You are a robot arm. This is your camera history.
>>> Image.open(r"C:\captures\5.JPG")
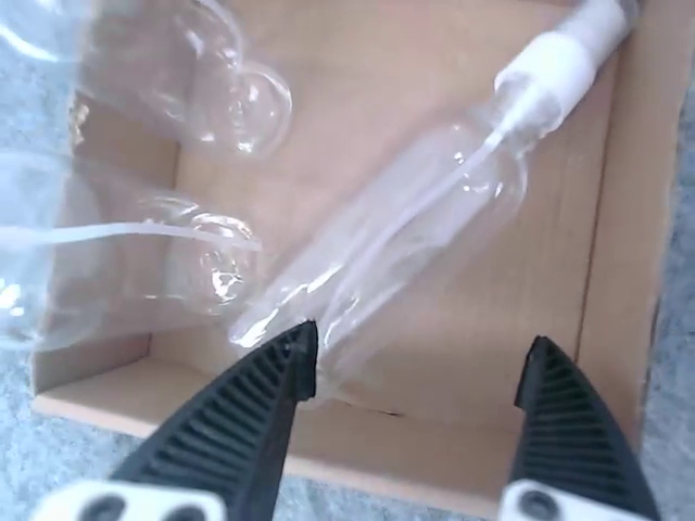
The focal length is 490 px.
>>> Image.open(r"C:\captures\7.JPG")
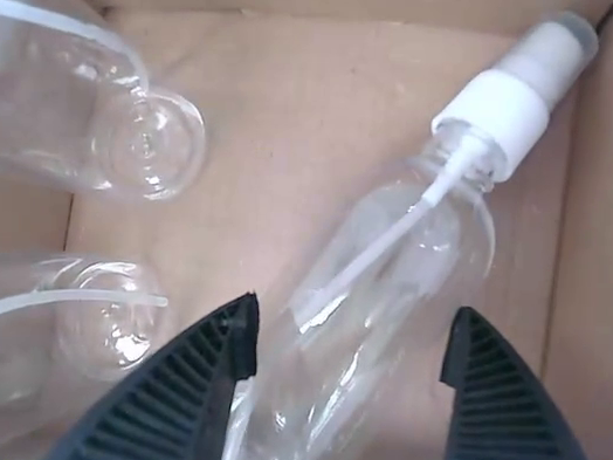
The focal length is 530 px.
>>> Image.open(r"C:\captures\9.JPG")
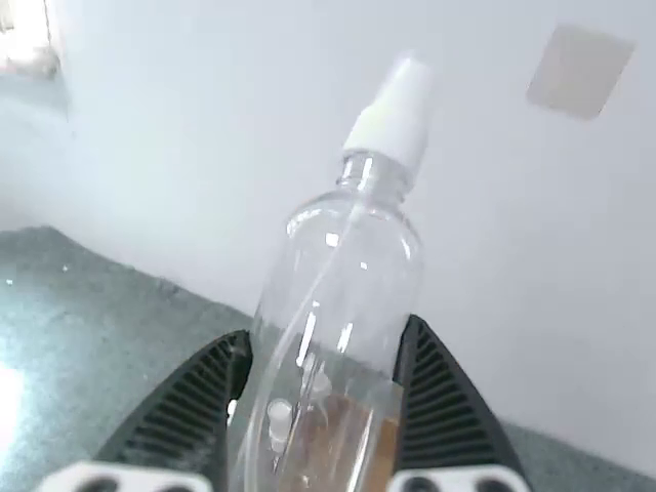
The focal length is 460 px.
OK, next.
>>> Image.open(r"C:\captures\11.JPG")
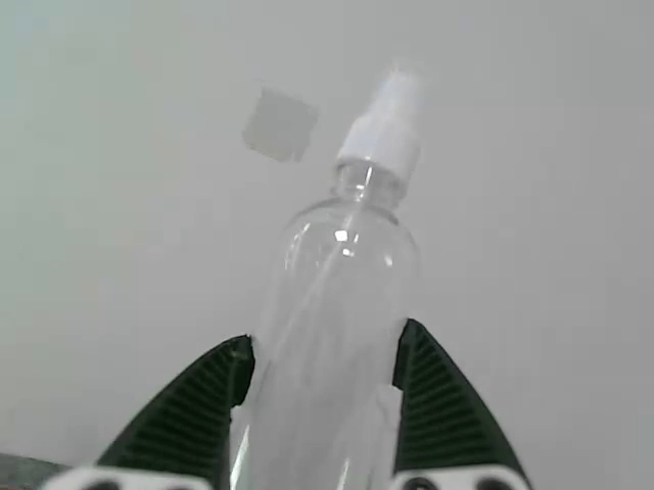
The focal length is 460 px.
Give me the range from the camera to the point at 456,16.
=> Roughly 15.5 inches.
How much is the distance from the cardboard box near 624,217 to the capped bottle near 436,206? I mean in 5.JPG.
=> I'd say 2.3 inches.
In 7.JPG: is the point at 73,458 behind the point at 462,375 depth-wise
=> No
